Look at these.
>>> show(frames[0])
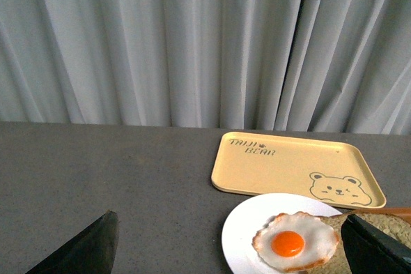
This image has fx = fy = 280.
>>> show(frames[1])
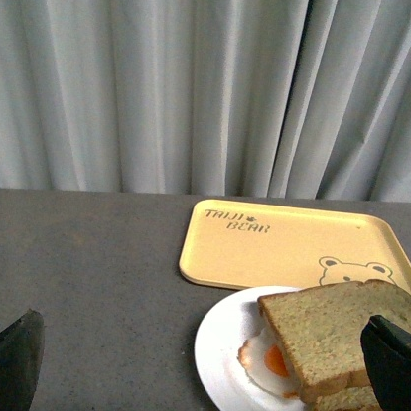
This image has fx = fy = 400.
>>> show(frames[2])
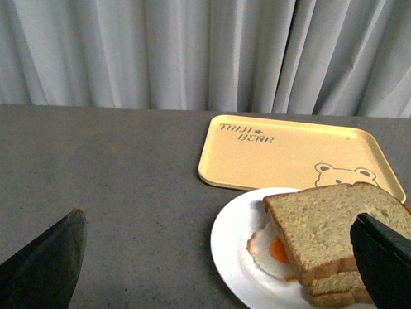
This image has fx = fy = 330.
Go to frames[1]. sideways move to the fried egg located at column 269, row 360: 9.4cm to the right
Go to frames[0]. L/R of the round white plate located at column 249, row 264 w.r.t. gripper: Right
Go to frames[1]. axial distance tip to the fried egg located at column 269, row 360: 19.9cm
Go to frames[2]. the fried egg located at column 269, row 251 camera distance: 38.8cm
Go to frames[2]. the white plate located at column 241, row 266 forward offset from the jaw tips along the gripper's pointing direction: 17.9cm
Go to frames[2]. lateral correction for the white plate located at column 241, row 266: Right
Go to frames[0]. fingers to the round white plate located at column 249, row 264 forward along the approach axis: 17.3cm
